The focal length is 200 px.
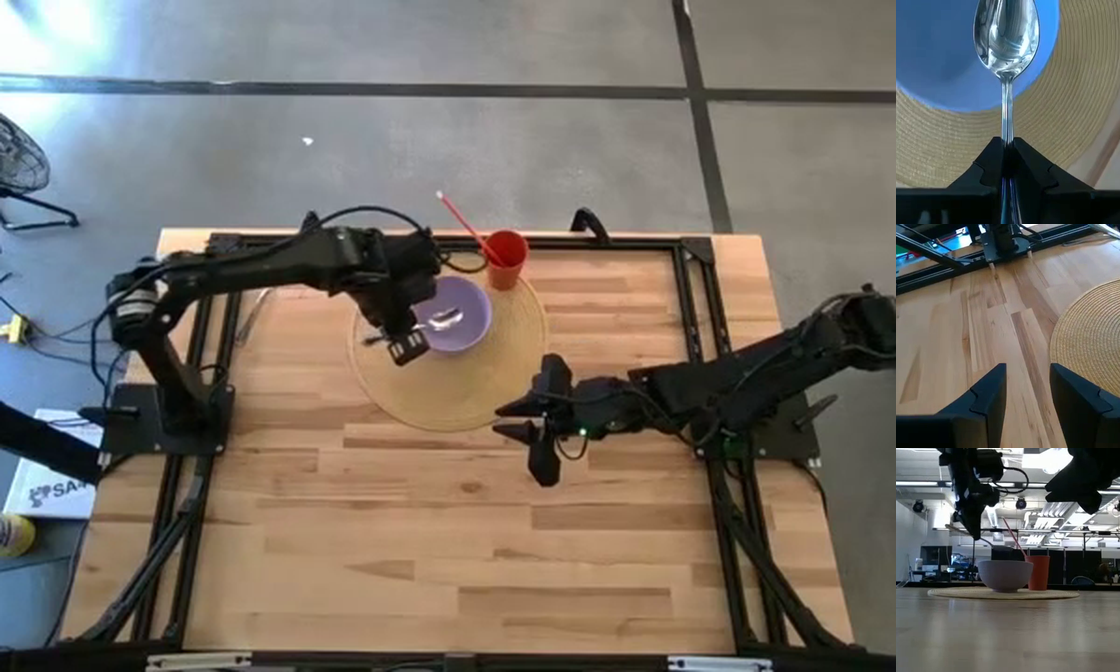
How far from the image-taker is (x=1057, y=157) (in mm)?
266

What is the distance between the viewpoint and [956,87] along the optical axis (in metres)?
0.188

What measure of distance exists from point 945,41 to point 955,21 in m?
0.027

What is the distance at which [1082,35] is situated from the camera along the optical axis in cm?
26.1

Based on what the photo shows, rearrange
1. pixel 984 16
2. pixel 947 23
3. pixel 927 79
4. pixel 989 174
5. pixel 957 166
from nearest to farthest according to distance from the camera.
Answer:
pixel 989 174 → pixel 984 16 → pixel 927 79 → pixel 947 23 → pixel 957 166

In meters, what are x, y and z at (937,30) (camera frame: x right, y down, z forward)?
(-0.077, -0.090, 0.216)

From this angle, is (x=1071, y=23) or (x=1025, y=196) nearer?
(x=1025, y=196)

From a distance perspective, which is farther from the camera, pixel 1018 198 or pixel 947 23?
pixel 947 23

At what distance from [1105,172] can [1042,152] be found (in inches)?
3.70

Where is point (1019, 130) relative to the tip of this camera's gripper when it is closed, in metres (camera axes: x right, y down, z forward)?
(0.013, 0.003, 0.145)

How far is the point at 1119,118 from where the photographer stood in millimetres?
279

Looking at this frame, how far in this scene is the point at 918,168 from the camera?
23.6cm

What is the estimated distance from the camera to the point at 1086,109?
0.882 ft

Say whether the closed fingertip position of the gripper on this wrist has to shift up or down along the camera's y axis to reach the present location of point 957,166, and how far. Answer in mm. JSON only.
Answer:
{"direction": "down", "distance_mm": 48}

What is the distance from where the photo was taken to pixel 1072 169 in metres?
0.272

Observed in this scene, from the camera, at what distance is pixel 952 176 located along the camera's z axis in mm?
243

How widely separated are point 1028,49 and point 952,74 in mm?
110

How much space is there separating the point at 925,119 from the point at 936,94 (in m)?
0.073

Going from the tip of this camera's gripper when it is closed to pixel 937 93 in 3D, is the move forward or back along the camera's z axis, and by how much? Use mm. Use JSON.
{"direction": "forward", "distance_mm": 66}

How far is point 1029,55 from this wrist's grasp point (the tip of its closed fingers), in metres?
0.053

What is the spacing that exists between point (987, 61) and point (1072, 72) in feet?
0.575

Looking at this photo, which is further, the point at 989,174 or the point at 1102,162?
the point at 1102,162

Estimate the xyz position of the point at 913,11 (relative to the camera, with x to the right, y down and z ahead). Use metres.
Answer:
(-0.093, -0.099, 0.189)

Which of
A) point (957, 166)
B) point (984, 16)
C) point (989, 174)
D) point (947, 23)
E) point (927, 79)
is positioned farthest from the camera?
point (957, 166)

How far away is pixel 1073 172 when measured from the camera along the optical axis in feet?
0.894

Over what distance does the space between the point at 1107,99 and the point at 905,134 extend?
0.259 meters

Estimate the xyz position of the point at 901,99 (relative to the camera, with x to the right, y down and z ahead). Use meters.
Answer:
(-0.124, -0.015, 0.227)
